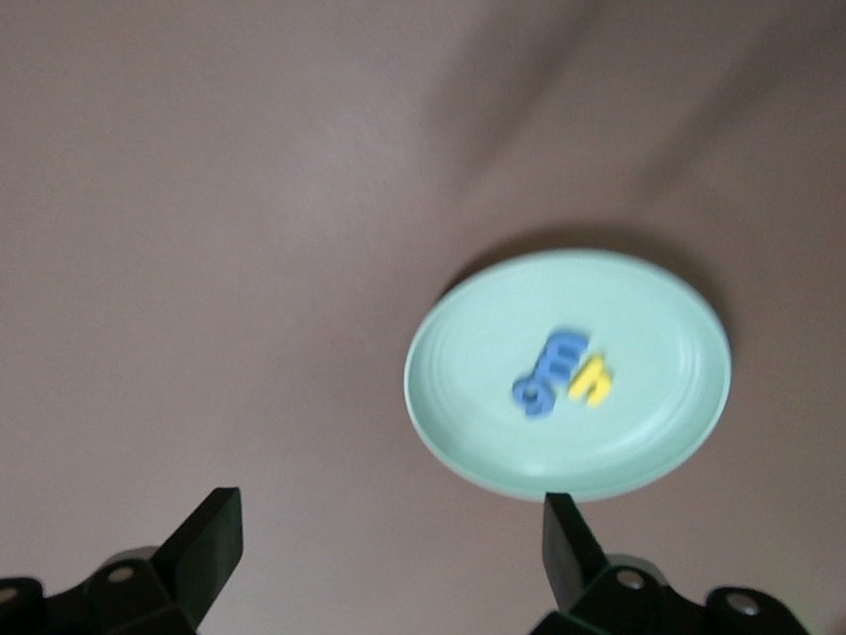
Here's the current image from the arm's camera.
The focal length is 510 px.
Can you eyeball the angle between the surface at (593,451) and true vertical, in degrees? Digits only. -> 74
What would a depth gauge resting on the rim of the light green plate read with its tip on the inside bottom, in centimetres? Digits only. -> 2.4
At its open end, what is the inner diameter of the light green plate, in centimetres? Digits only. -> 19.1
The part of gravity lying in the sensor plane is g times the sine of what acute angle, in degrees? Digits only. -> 33
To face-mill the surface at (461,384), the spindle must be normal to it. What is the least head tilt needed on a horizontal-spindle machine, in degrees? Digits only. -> 81
